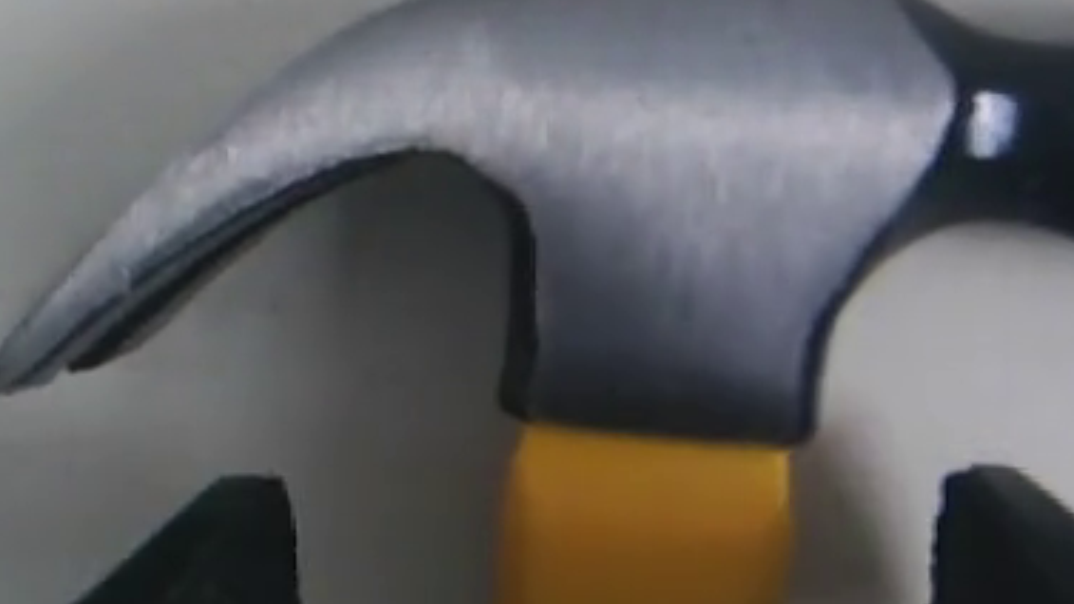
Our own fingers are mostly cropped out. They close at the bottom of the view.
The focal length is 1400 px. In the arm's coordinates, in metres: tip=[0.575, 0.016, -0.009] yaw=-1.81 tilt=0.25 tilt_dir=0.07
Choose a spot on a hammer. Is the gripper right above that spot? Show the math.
Hammer: at (693, 172)
Spot straight below the gripper: (622, 580)
Error right in the picture: about 0.005 m
Error up in the picture: about 0.037 m
Picture right, in the arm's axes = (cos(yaw), sin(yaw)) = (cos(-1.81), sin(-1.81)) = (-0.237, -0.972)
Picture up, in the arm's axes = (-sin(yaw), cos(yaw)) = (0.972, -0.237)
Move = error right * picture right + error up * picture up = 0.005 * (-0.237, -0.972) + 0.037 * (0.972, -0.237) = (0.035, -0.014) m
New position = tip + move = (0.575, 0.016) + (0.035, -0.014) = (0.610, 0.002) m
Distance to move = sqrt(0.035^2 + (-0.014)^2) = 0.038 m
Lined up (within 0.02 m)? 0.038 >= 0.02, so no
